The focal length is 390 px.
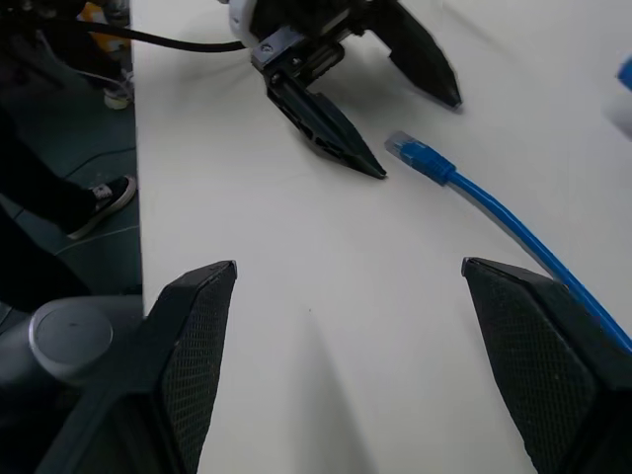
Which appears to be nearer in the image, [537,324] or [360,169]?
[537,324]

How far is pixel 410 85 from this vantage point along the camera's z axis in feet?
0.780

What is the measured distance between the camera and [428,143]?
0.211 meters

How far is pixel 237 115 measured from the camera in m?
0.248

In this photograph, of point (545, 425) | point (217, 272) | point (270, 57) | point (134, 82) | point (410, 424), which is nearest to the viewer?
point (545, 425)

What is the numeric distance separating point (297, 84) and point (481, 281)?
0.148 m

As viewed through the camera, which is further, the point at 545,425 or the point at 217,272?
the point at 217,272

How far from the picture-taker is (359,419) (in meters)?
0.145

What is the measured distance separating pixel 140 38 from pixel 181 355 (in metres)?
0.283

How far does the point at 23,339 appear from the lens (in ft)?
1.098

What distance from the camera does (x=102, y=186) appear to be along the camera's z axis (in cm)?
121.7

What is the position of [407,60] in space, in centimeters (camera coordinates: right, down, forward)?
(5.5, -10.1, 22.1)

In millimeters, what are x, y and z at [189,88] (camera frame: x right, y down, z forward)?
(-86, -105, 272)

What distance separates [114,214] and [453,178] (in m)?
1.247

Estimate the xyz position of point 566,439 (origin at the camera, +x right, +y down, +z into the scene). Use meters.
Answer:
(0.041, 0.032, 0.062)

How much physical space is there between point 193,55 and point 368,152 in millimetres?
174

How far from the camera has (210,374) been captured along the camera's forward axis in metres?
0.078

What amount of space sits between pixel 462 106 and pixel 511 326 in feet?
0.580

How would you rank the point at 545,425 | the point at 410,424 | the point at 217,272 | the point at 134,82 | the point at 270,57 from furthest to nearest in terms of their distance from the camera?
1. the point at 134,82
2. the point at 270,57
3. the point at 410,424
4. the point at 217,272
5. the point at 545,425

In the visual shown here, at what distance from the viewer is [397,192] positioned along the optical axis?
197 millimetres

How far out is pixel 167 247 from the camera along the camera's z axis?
207 mm

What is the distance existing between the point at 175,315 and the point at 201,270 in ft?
0.076

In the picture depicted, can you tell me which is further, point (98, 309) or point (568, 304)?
point (98, 309)
